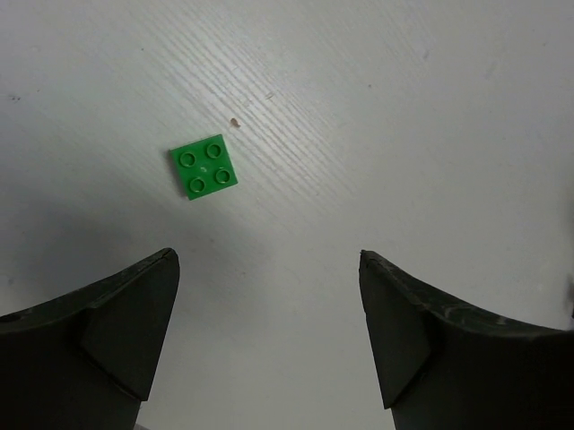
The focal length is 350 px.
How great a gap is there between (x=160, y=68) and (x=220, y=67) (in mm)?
35

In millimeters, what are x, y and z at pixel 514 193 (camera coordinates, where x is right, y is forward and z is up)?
(215, 320, 23)

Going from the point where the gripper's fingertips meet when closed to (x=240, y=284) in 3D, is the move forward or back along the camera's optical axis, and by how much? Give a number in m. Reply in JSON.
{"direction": "forward", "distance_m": 0.104}

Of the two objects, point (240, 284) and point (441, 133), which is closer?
point (240, 284)

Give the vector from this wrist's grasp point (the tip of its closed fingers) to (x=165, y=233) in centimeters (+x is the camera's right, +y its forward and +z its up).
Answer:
(-6.9, 7.9, 0.7)

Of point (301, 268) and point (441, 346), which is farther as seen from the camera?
point (301, 268)

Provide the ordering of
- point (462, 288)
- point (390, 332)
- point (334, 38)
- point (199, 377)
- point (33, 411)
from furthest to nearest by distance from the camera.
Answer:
point (462, 288) → point (199, 377) → point (334, 38) → point (390, 332) → point (33, 411)

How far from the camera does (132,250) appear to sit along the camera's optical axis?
0.737ft

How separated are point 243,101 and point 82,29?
0.096 meters

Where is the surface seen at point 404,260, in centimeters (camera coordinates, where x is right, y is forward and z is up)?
(10.5, 29.6, -3.5)

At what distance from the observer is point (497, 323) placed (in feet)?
0.239

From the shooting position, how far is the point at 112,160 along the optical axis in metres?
0.209

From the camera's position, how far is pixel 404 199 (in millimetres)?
282

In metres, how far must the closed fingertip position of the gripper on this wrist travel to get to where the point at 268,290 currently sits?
0.119

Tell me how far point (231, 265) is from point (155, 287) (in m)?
0.127

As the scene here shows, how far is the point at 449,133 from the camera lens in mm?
282

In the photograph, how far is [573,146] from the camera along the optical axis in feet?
1.084

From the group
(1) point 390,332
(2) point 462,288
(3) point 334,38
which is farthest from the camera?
(2) point 462,288

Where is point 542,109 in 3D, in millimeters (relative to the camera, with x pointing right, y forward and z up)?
(232, 308, 96)

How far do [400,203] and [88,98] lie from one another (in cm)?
22.9

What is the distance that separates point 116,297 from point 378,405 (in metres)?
0.309

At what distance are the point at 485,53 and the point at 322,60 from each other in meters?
0.142

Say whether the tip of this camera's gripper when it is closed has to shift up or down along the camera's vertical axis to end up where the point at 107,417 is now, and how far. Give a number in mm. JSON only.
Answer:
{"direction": "down", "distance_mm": 35}

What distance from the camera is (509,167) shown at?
0.311m

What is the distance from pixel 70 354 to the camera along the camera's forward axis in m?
0.073

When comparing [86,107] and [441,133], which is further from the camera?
[441,133]

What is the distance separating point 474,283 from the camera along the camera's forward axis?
330 mm
